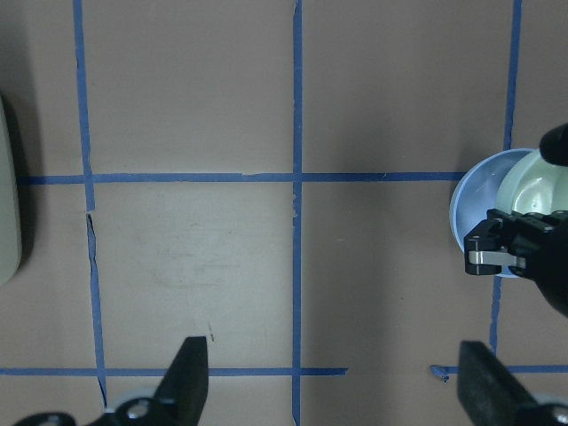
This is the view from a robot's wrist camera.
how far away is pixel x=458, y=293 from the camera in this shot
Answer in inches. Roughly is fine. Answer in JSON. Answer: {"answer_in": 19}
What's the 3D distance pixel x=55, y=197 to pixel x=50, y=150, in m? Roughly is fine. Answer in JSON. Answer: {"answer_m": 0.05}
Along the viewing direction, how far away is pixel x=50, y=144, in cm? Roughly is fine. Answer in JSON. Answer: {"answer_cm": 47}
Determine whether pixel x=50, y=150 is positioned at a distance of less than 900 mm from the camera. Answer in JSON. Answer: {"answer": true}
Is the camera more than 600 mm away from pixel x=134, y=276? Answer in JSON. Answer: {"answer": false}
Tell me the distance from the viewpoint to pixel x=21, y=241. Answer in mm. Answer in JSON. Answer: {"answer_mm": 486}
